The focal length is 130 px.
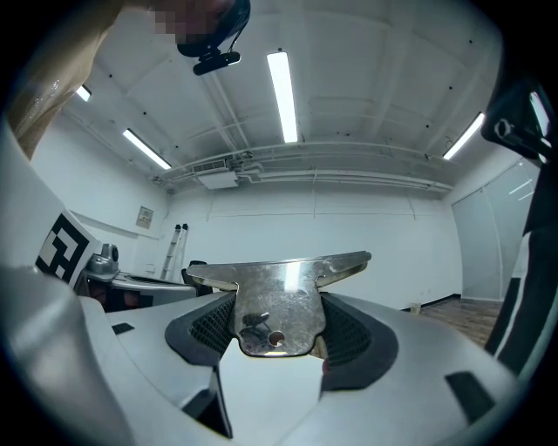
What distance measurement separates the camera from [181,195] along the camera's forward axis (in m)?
3.343

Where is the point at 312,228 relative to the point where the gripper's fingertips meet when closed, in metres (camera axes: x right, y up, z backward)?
(0.659, 0.000, -2.448)

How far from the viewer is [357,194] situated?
8.555 ft

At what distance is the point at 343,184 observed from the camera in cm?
272.1

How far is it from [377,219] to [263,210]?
2.458 metres

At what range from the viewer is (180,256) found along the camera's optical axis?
2.742 meters

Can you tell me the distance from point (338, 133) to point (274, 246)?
2734 mm

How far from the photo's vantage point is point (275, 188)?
291.7cm

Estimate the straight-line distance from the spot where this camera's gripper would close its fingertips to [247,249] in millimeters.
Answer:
2630

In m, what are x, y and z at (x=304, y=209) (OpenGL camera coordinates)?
(0.521, 0.344, -2.686)

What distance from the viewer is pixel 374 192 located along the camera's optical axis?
2568mm

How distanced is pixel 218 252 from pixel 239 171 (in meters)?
1.783

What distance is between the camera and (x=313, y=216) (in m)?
2.618

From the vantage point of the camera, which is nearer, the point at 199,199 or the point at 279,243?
the point at 279,243

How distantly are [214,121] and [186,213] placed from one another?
2443 mm

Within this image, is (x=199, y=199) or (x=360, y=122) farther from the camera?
(x=199, y=199)

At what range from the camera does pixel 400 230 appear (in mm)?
2230

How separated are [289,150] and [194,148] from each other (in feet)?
7.057

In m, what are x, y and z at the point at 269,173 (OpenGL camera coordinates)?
(-0.188, 1.000, -2.403)

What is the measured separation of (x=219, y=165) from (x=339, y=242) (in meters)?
2.783

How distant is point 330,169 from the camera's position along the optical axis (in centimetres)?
244.3

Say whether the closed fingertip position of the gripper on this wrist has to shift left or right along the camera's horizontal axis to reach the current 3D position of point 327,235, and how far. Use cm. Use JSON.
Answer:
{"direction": "right", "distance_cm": 93.9}

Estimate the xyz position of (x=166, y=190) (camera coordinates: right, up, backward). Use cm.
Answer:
(-345.4, 108.8, -318.6)

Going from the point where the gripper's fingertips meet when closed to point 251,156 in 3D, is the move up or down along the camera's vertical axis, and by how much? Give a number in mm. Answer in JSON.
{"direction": "up", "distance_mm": 1242}
